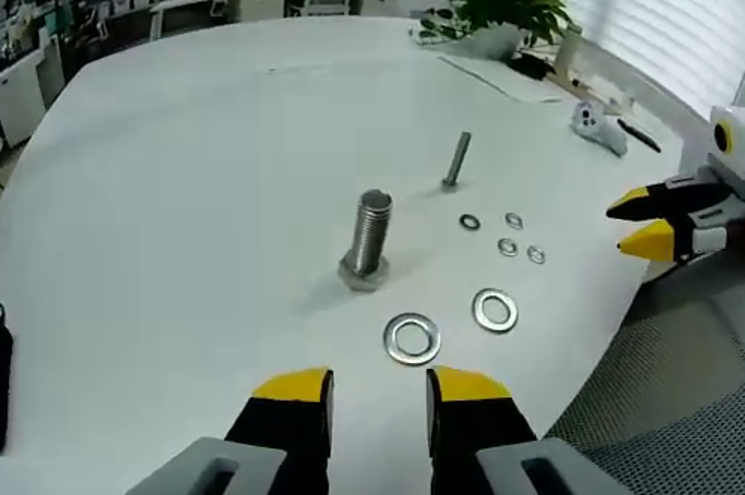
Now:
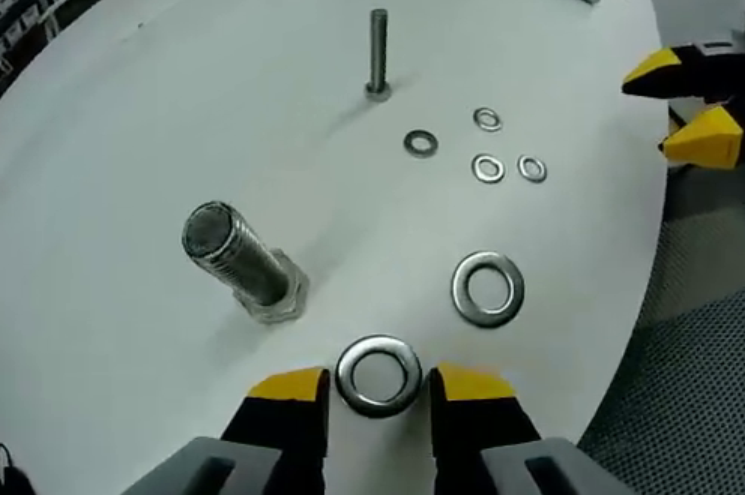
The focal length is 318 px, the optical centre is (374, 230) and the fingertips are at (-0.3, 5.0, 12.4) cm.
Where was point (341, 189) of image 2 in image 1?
[415, 233]
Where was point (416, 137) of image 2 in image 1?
[467, 218]
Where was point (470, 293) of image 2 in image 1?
[484, 310]
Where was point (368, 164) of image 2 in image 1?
[435, 224]
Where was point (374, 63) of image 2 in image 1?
[453, 167]
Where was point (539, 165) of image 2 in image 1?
[541, 255]
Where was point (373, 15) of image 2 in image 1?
[462, 136]
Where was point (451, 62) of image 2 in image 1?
[500, 179]
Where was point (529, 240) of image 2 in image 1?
[526, 293]
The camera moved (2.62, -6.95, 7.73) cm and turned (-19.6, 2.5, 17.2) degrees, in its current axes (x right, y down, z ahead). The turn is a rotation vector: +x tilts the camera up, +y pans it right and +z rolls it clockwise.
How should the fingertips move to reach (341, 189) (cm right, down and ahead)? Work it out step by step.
Match in image 1: (415, 233)
Lens distortion: small
Corrected for the turn = (415, 233) rotated by (19.6, -2.5, -17.2) degrees = (385, 111)
Shift in y = 111 - 189 = -78 px
Pixels from centre = 111 - 230 = -119 px
Depth = (focal length · move down - pixels from centre · move ahead) / shift = (318 · (-6.95) - (-119) · 7.73) / (-78) = (-2210.1 - (-919.87)) / (-78) = -1290.23 / (-78) = 16.5 cm
Right of the camera = (x - centre x) · depth / focal length = (341 - 374) · 16.5 / 318 = -1.7 cm
Down from the camera = (y - centre y) · depth / focal length = (189 - 230) · 16.5 / 318 = -2.1 cm
From the fingertips = (right, down, depth) - fingertips = (-1.7, -2.1, 16.5) - (-0.3, 5.0, 12.4) = (-1.4, -7.1, 4.1) cm
If I closed now, would that point be between the fingertips? no
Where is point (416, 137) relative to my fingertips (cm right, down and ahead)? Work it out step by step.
Match in image 1: (467, 218)
Lens distortion: small
Corrected for the turn = (467, 218) rotated by (19.6, -2.5, -17.2) degrees = (434, 77)
Shift in y = 77 - 137 = -60 px
Pixels from centre = 77 - 230 = -153 px
Depth = (focal length · move down - pixels from centre · move ahead) / shift = (318 · (-6.95) - (-153) · 7.73) / (-60) = (-2210.1 - (-1182.69)) / (-60) = -1027.41 / (-60) = 17.1 cm
Right of the camera ≈ 2.4 cm
Down from the camera ≈ -5.2 cm
From the fingertips = (right, down, depth) - fingertips = (2.4, -5.2, 17.1) - (-0.3, 5.0, 12.4) = (2.7, -10.2, 4.7) cm
If I closed now, would that point be between the fingertips? no
